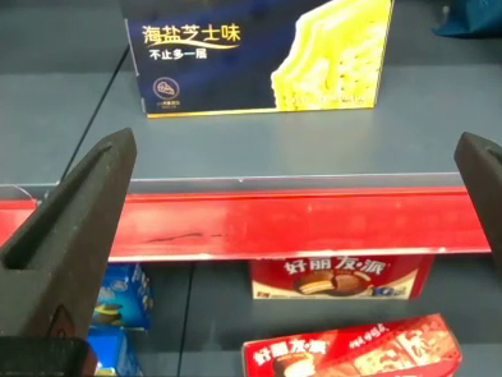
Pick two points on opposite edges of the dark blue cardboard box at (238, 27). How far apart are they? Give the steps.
True size ~ 17.6 cm
Opposite edges: (126, 31), (389, 22)
Size in the image = sqrt((389 - 126)**2 + (31 - 22)**2) = 263 px
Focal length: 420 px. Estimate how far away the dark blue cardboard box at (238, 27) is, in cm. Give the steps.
Depth = focal length * true size / size in the image = 420 * 17.6 / 263 = 28.1 cm
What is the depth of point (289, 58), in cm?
29.2
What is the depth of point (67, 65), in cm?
36.1
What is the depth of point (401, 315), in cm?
59.4
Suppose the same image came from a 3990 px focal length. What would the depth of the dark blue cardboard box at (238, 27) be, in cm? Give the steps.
Depth = focal length * true size / size in the image = 3990 * 17.6 / 263 = 267.0 cm
